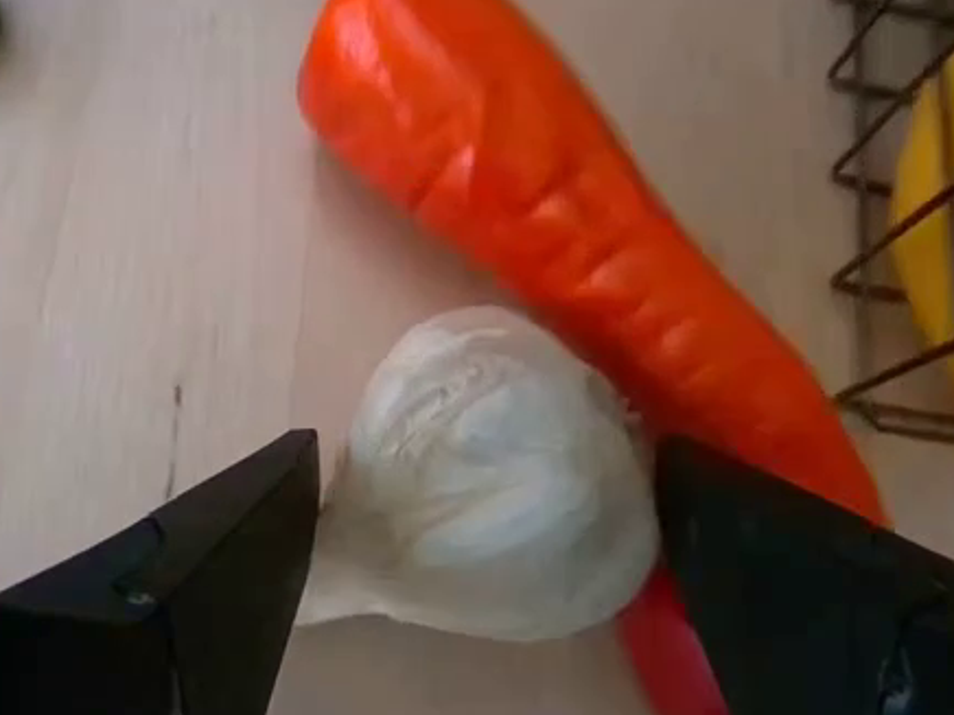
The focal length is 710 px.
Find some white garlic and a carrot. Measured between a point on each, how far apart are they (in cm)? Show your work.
White garlic: at (489, 530), depth ~ 8.8 cm
Carrot: at (449, 106), depth ~ 10.5 cm
Difference in the image plane ~ 5.9 cm
Depth difference = 10.5 - 8.8 = 1.7 cm
Straight-line distance = sqrt(difference in the image plane**2 + depth difference**2) = sqrt(5.9**2 + 1.7**2) = 6.1 cm
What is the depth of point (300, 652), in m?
0.111
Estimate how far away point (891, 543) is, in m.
0.069
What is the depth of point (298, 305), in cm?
12.8
